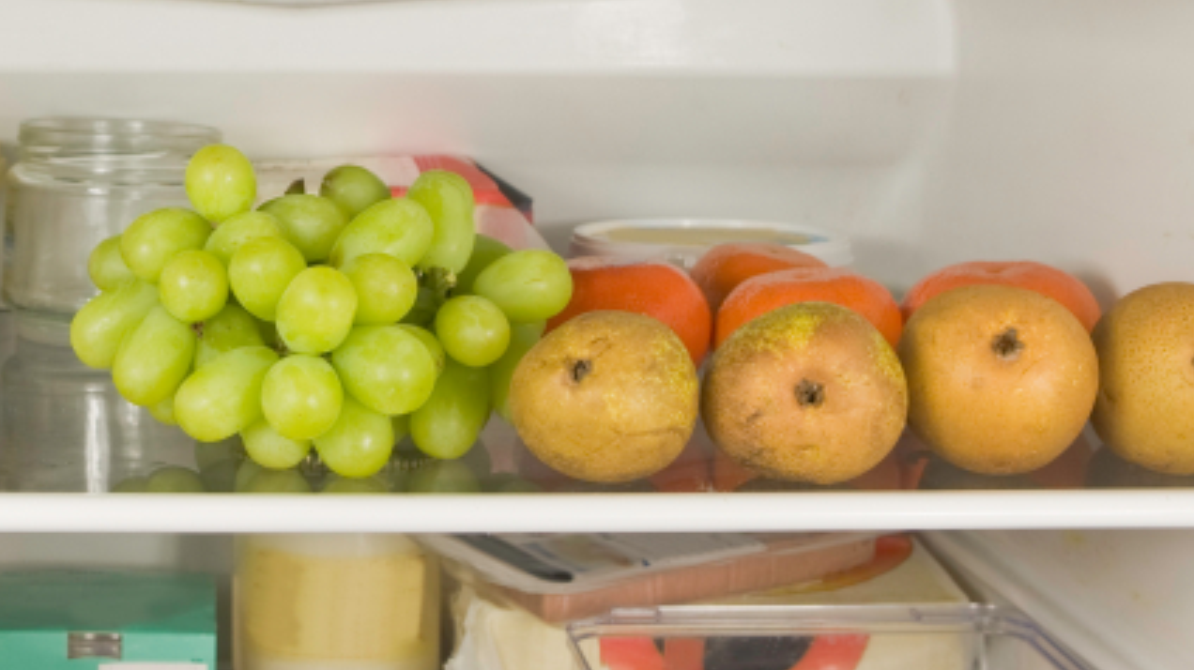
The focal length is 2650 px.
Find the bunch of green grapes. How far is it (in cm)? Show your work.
Position in the image: (316, 313)
Endpoints: (85, 308), (553, 313)
Size in the image = √((553 − 85)² + (313 − 308)²) = 468 px
Real size ≈ 11.4 cm
Depth = focal length × real size ÷ size in the image = 2650 × 11.4 ÷ 468 = 64.6 cm
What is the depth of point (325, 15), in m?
0.841
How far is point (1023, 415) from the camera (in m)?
0.628
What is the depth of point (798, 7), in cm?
84.8
